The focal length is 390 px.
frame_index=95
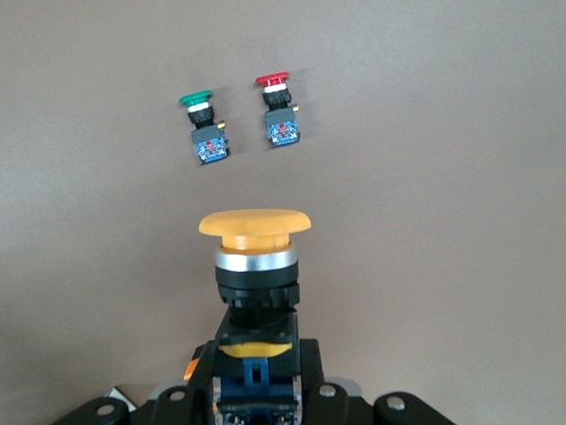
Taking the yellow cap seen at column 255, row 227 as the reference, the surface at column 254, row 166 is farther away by 348 millimetres.
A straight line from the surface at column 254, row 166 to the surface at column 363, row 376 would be 337 millimetres long.
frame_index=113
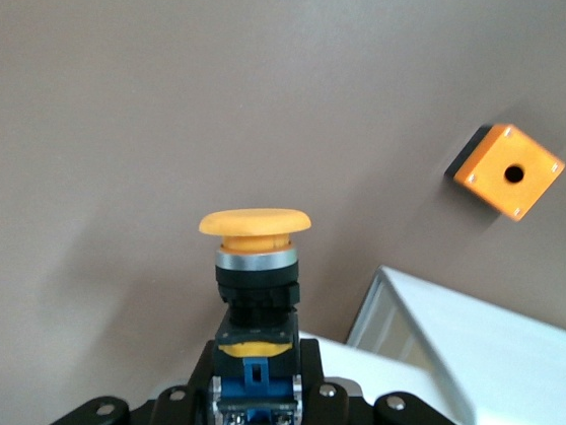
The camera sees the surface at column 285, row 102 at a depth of 466 millimetres.
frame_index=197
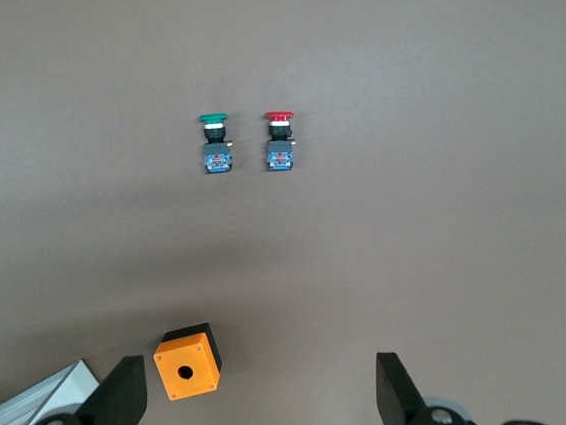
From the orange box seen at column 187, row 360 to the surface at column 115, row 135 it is 334 millimetres.
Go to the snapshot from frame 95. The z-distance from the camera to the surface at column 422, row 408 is 106 millimetres.
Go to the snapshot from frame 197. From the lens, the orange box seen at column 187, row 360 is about 556 millimetres away.
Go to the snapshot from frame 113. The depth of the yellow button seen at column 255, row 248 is 133 millimetres.
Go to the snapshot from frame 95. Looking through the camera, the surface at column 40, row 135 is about 479 millimetres away.
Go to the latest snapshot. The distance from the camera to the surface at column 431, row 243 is 591 millimetres.
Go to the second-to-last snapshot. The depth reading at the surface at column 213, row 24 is 449 millimetres.
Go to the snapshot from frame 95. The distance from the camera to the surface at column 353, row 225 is 496 millimetres.
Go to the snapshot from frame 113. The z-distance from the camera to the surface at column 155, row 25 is 452 millimetres.
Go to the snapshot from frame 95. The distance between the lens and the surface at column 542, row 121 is 452 millimetres.
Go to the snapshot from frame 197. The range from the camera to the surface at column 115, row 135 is 551 millimetres.
